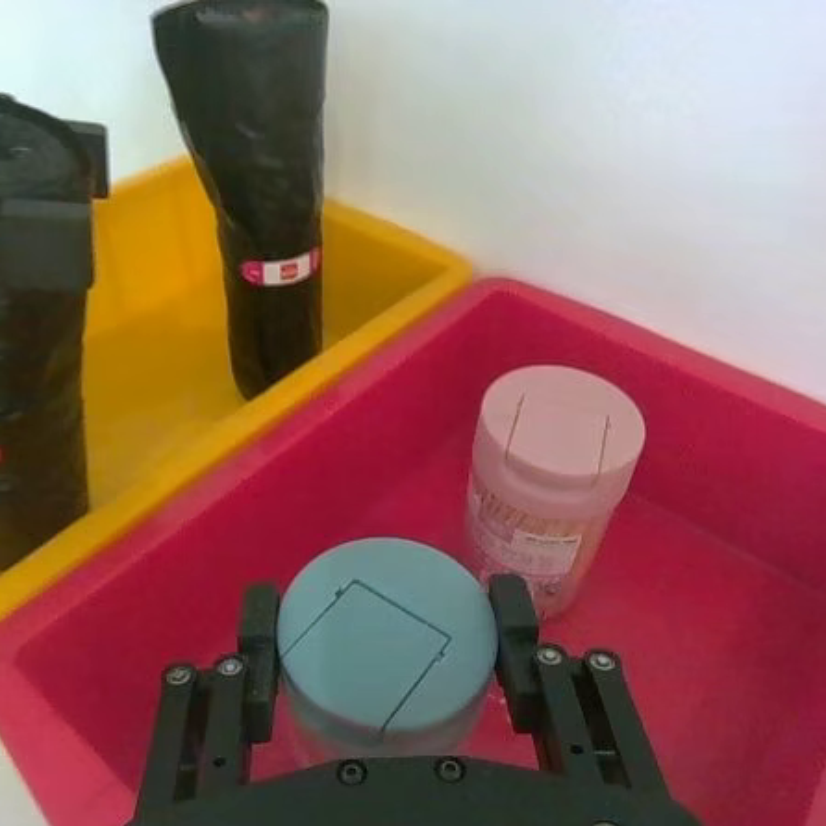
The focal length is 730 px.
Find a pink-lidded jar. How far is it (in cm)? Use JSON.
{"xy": [562, 434], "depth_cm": 20.7}
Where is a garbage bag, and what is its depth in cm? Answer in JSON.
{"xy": [239, 60], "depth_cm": 21.9}
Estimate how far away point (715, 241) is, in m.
0.23
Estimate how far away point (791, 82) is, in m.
0.20
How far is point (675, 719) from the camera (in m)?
0.23
